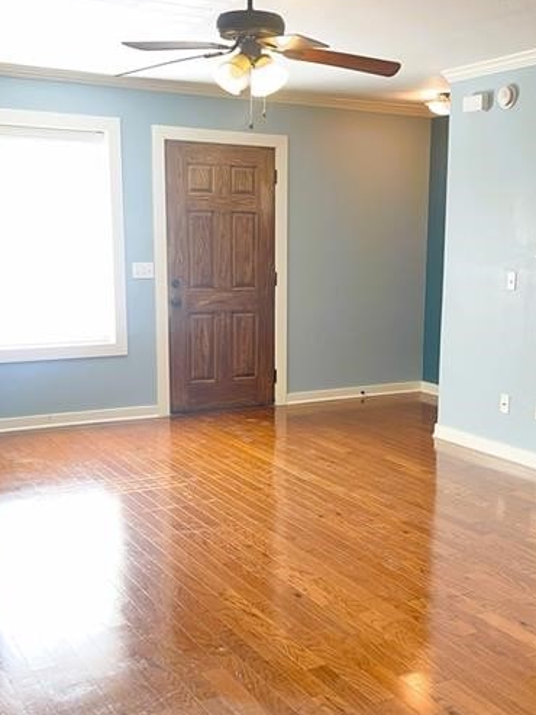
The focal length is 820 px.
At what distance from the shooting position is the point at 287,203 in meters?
6.79

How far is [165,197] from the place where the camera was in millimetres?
6340

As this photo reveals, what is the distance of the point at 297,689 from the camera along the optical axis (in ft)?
8.41

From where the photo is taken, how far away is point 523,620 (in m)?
2.99

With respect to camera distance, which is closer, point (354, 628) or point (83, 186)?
point (354, 628)

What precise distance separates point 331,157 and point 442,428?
2.56 m

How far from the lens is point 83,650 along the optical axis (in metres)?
2.84

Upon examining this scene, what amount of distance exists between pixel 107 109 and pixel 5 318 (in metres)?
1.69

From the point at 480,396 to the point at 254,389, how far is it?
2.12 m

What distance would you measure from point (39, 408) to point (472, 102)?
373 centimetres

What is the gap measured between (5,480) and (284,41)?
116 inches

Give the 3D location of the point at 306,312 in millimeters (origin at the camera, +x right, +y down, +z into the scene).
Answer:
(332, -383, 6993)

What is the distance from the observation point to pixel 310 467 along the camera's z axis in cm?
504

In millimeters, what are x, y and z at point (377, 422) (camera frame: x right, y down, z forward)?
(854, 509, 6311)

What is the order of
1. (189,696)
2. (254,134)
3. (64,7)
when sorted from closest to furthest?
(189,696)
(64,7)
(254,134)

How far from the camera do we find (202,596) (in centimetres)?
324

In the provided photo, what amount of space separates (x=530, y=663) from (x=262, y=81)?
8.47 ft

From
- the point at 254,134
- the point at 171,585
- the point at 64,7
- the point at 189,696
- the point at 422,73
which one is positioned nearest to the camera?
the point at 189,696

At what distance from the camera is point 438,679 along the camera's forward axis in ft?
8.54

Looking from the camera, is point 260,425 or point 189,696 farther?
point 260,425

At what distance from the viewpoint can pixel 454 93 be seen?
554 centimetres

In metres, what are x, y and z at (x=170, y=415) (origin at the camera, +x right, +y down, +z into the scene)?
(-0.77, 0.46, 6.54)

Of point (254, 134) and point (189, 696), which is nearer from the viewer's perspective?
point (189, 696)
